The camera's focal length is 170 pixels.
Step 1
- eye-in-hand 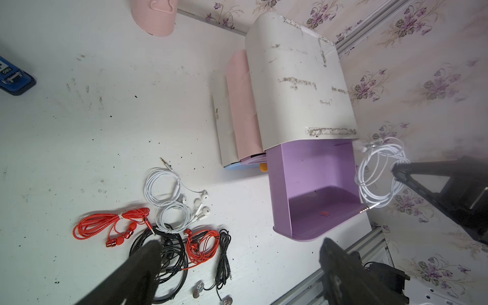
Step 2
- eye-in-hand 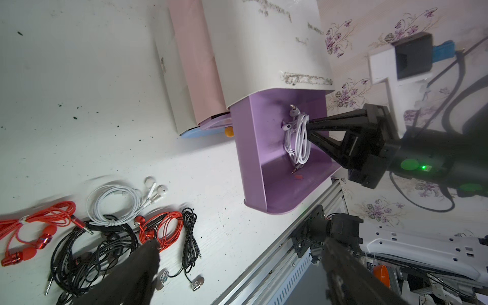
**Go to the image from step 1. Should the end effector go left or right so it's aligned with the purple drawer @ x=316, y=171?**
That's right.

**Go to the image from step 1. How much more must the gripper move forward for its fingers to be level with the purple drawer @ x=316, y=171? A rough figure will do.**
The purple drawer @ x=316, y=171 is 22 cm ahead.

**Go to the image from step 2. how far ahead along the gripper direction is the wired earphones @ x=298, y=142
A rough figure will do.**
Estimated 20 cm.

